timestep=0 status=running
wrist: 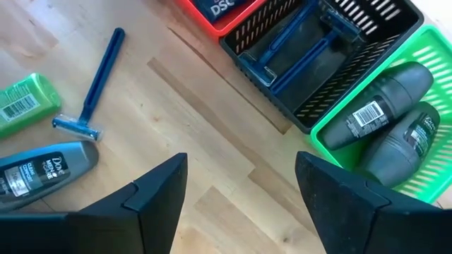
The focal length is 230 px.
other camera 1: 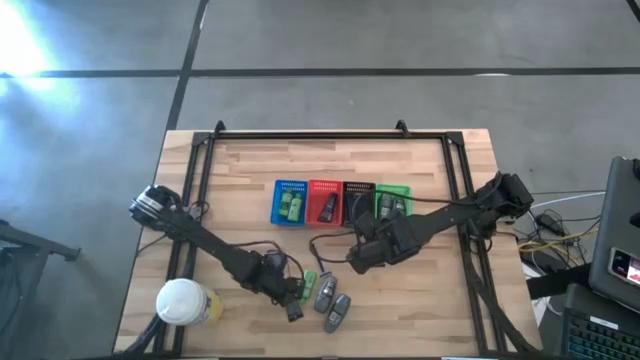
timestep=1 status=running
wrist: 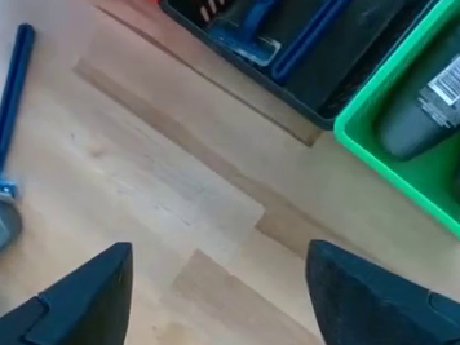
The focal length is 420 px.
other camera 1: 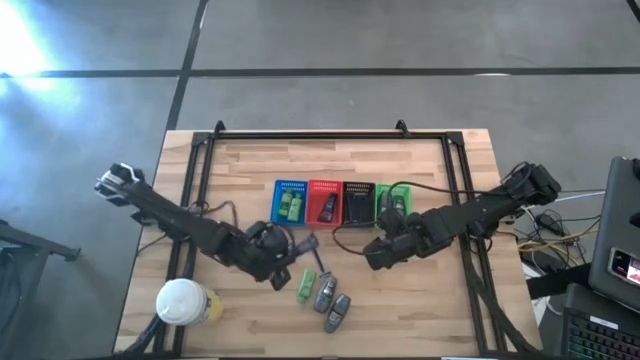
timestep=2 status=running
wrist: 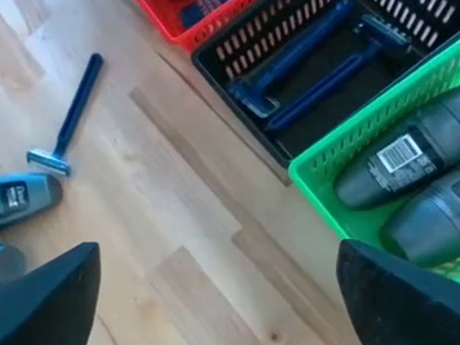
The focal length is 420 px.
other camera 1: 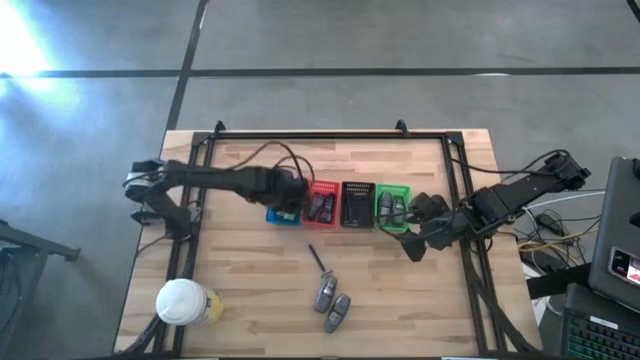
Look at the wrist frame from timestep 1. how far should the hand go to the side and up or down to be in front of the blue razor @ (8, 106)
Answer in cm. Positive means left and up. +13.1, +1.2
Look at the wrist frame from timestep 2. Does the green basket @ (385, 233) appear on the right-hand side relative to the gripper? Yes.
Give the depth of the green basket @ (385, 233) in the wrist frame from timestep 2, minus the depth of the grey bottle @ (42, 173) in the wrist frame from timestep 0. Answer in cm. 6.4
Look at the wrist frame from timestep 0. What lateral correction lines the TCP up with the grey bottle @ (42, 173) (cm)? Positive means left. +16.7
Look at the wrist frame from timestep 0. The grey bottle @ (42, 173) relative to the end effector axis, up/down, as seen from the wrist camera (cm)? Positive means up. -5.1
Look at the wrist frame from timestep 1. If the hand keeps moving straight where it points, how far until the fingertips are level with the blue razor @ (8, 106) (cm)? 18.5
